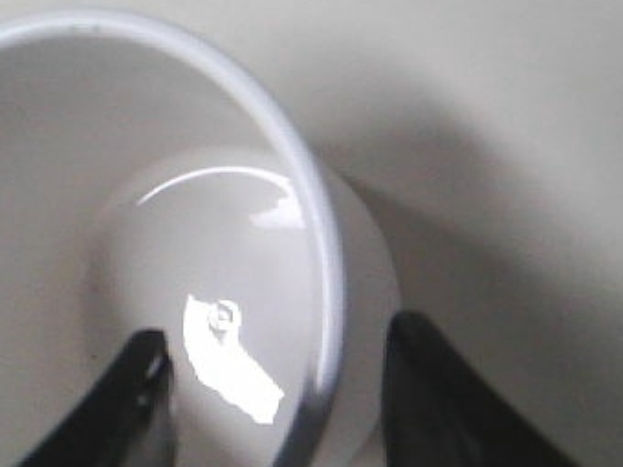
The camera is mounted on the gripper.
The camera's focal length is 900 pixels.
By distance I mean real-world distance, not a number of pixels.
The segment joining the point at column 43, row 138 and the point at column 105, row 77 has a length of 0.023 meters.
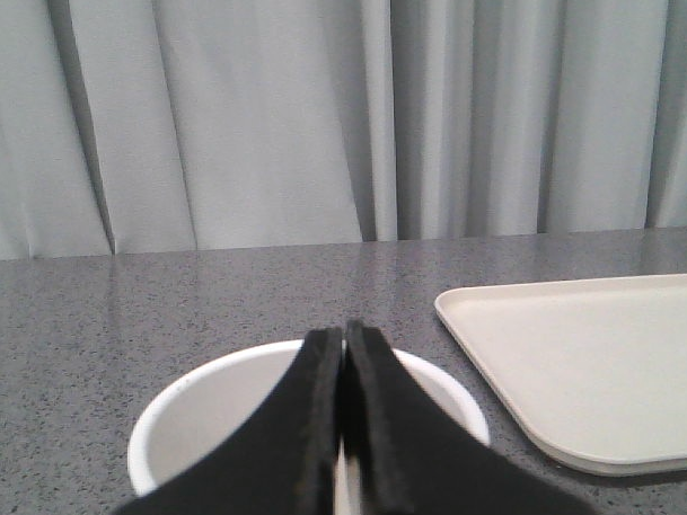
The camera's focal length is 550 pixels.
The segment joining the point at column 652, row 432 and the point at column 230, row 34 has a length of 0.516 meters.
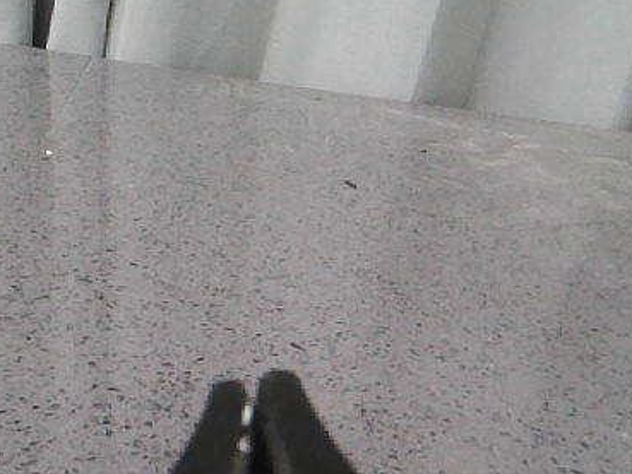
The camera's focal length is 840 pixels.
The segment joining the point at column 48, row 149 and the point at column 141, row 243 has a length of 0.109 meters.
